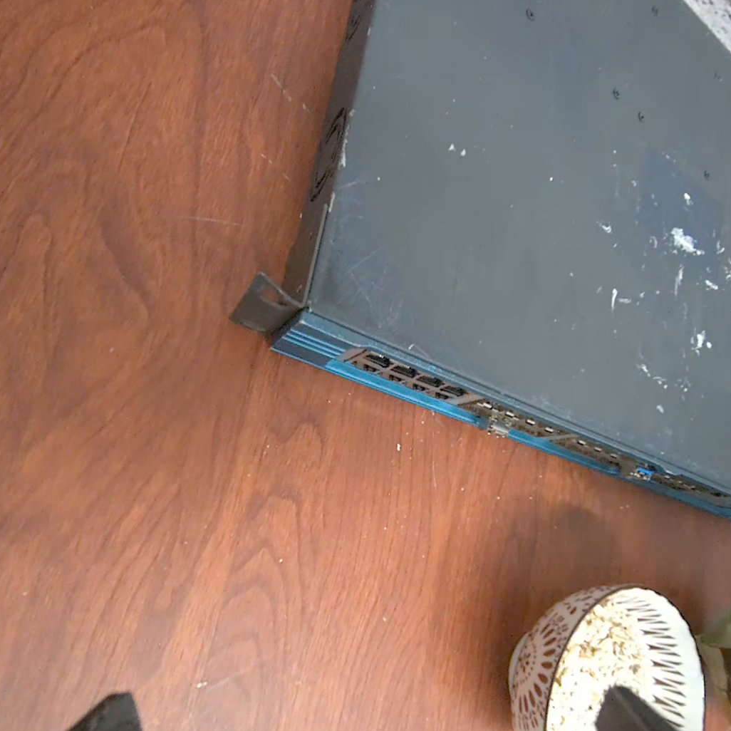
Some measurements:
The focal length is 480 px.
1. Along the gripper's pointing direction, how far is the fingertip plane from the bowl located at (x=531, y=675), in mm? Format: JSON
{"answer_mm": 88}
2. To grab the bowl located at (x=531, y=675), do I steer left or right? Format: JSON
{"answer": "right"}
